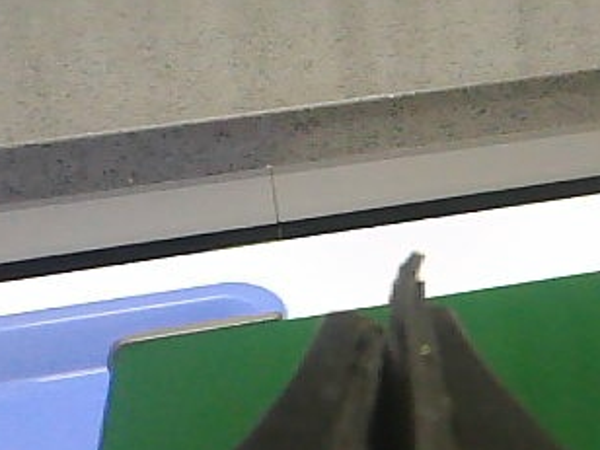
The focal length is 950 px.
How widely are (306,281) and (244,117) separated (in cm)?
10.6

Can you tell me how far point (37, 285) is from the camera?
61.6cm

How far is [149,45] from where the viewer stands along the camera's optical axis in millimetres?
696

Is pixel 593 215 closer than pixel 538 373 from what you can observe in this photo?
No

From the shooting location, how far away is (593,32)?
622mm

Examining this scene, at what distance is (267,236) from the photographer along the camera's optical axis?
0.636m

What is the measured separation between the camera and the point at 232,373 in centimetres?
42.3

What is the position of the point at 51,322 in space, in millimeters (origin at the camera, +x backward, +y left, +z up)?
(-532, 132, -51)

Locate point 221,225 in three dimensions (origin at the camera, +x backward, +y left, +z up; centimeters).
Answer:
(-62.6, 5.1, 0.0)

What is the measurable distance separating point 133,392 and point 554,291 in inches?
7.54

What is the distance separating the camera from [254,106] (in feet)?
1.932

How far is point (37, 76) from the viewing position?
668 mm

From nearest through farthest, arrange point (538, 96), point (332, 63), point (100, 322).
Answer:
point (100, 322) → point (538, 96) → point (332, 63)

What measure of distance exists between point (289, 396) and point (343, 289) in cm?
47.6

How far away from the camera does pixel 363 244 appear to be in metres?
0.610

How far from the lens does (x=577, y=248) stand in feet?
1.894

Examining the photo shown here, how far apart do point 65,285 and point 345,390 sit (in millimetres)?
538

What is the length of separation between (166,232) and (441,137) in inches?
7.34

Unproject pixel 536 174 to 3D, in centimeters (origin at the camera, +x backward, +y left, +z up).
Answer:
(-62.4, -15.7, 3.3)

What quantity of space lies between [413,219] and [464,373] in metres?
0.542

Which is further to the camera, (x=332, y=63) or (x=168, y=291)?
(x=332, y=63)

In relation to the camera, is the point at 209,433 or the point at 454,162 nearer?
the point at 209,433

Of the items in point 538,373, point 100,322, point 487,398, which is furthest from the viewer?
point 100,322
